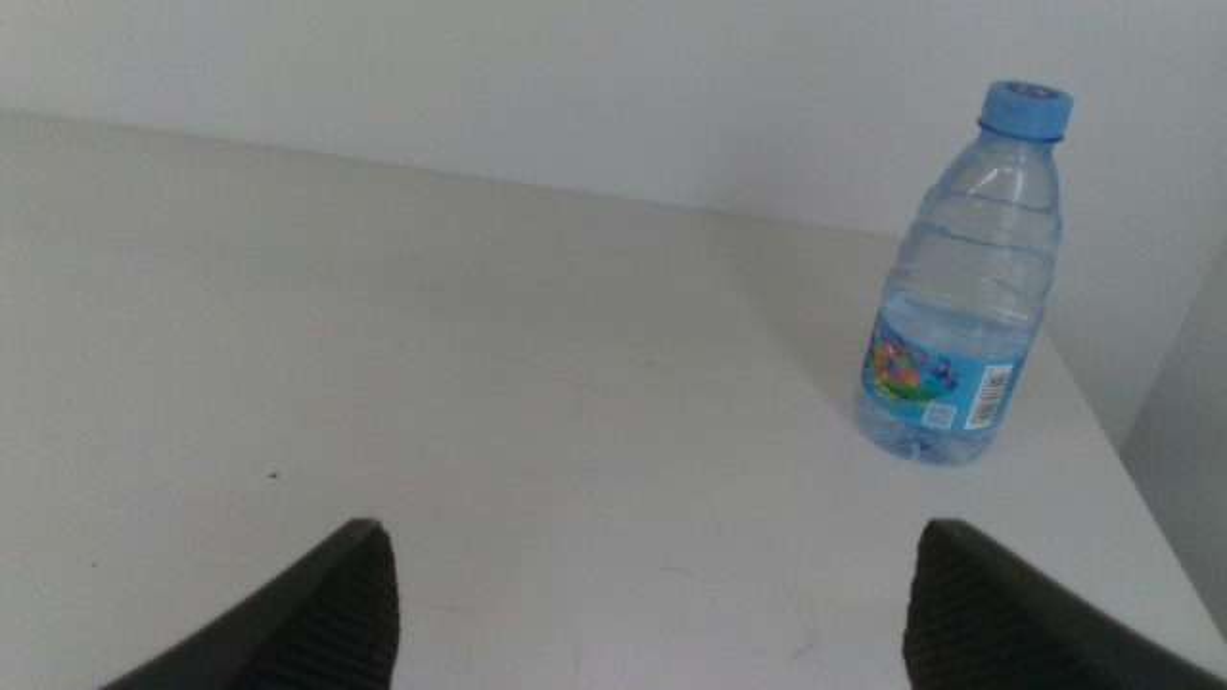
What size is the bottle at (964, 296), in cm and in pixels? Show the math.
Actual span: about 16.7 cm
Edges: (919, 461), (1023, 82)
Span in the image = sqrt((1023 - 919)^2 + (461 - 82)^2) = 393 px
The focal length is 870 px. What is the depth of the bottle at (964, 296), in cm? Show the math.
Distance = focal length * actual span / span in the image = 870 * 16.7 / 393 = 37.0 cm
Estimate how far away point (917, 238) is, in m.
0.37
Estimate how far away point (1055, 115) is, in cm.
32.2
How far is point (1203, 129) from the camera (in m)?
0.56
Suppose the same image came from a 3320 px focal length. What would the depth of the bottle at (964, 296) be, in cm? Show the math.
Distance = focal length * actual span / span in the image = 3320 * 16.7 / 393 = 141.1 cm
